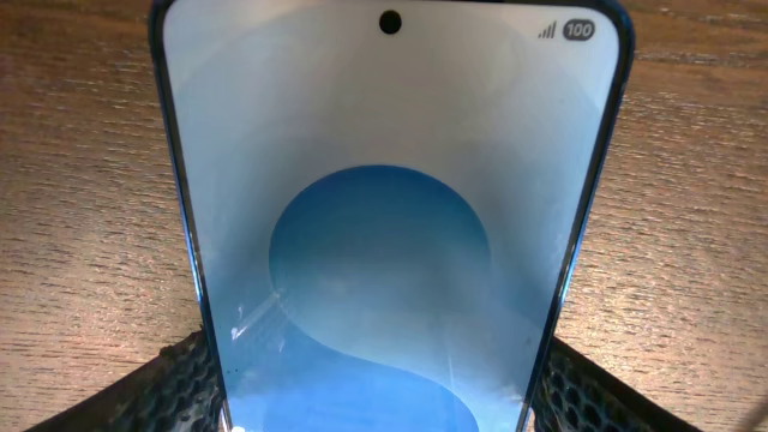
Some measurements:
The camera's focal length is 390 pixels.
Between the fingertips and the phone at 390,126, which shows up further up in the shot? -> The phone at 390,126.
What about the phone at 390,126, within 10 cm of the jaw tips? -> Yep.
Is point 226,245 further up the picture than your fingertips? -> Yep.
